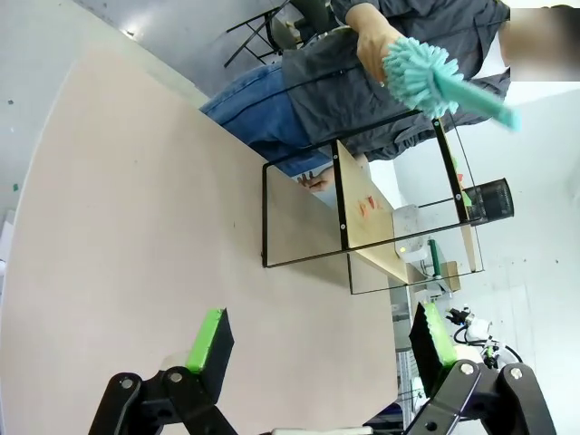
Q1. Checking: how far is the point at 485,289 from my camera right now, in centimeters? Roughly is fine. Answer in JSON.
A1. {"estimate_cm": 314}

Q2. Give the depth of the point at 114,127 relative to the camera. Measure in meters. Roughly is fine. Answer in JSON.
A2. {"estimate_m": 0.36}

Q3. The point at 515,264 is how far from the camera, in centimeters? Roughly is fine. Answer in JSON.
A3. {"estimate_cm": 302}

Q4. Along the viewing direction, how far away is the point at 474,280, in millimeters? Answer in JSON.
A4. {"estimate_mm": 3232}

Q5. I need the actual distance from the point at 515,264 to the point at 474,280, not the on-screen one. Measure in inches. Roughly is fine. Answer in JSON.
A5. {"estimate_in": 20}

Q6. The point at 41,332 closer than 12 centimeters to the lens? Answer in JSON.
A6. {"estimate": false}

